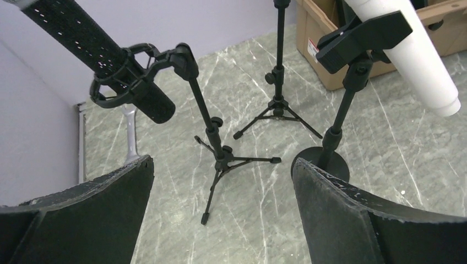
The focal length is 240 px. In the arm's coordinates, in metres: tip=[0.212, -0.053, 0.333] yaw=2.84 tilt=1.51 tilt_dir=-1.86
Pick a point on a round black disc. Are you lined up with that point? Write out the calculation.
Round black disc: at (337, 168)
Where the gripper would land if it went straight down: (255, 250)
Gap right in the image ≈ 0.166 m
Gap up in the image ≈ 0.142 m
Image right, in the arm's axes = (cos(yaw), sin(yaw)) = (cos(2.84), sin(2.84)) = (-0.955, 0.297)
Image up, in the arm's axes = (-sin(yaw), cos(yaw)) = (-0.297, -0.955)
Move = gap right * image right + gap up * image up = 0.166 * (-0.955, 0.297) + 0.142 * (-0.297, -0.955) = (-0.201, -0.086) m
Goal = tip + move = (0.212, -0.053) + (-0.201, -0.086) = (0.011, -0.139) m
Length of the move = sqrt((-0.201)^2 + (-0.086)^2) = 0.219 m
Lined up (within 0.02 m)? 0.219 >= 0.02, so no
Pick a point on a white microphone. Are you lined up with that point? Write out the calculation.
White microphone: at (414, 57)
Where the gripper would land if it went straight down: (255, 250)
Gap right in the image ≈ 0.167 m
Gap up in the image ≈ 0.110 m
Image right, in the arm's axes = (cos(yaw), sin(yaw)) = (cos(2.84), sin(2.84)) = (-0.955, 0.297)
Image up, in the arm's axes = (-sin(yaw), cos(yaw)) = (-0.297, -0.955)
Move = gap right * image right + gap up * image up = 0.167 * (-0.955, 0.297) + 0.110 * (-0.297, -0.955) = (-0.192, -0.055) m
Goal = tip + move = (0.212, -0.053) + (-0.192, -0.055) = (0.020, -0.108) m
Length of the move = sqrt((-0.192)^2 + (-0.055)^2) = 0.200 m
Lined up (within 0.02 m)? 0.200 >= 0.02, so no
